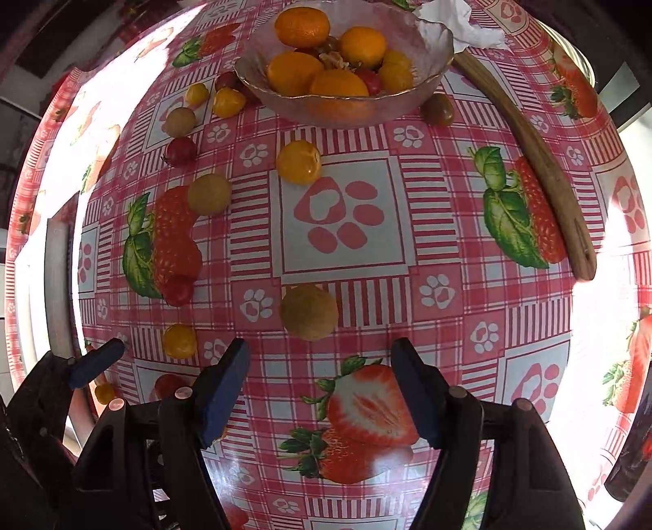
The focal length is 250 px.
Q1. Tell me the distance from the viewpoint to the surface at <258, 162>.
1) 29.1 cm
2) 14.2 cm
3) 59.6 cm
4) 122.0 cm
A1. 2

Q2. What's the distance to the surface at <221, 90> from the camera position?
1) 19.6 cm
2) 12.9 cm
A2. 2

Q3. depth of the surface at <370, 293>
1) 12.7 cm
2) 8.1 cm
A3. 1

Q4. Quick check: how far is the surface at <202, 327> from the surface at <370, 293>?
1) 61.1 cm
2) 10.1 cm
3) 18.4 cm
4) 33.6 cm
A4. 2

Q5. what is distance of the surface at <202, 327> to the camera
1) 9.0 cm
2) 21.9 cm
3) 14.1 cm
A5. 3

